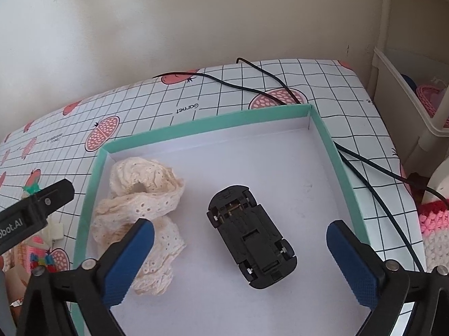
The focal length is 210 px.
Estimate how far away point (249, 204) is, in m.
0.14
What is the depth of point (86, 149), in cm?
25.3
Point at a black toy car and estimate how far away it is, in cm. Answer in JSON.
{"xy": [265, 258], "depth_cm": 11.5}
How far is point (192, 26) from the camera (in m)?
0.31
